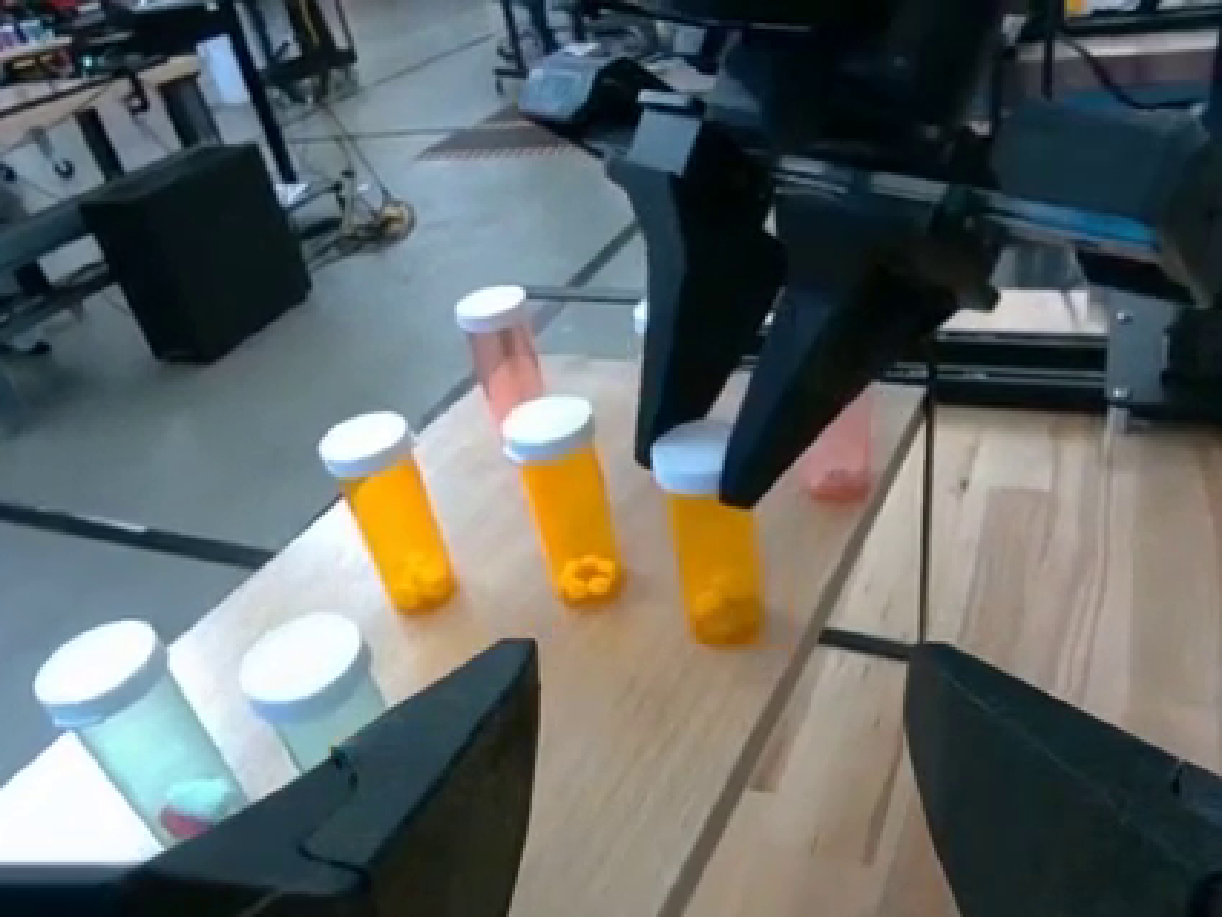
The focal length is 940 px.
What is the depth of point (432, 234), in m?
3.864
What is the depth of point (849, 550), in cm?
29.7
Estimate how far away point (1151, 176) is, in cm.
18.2
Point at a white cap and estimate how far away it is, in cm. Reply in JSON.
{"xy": [110, 662], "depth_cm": 20.9}
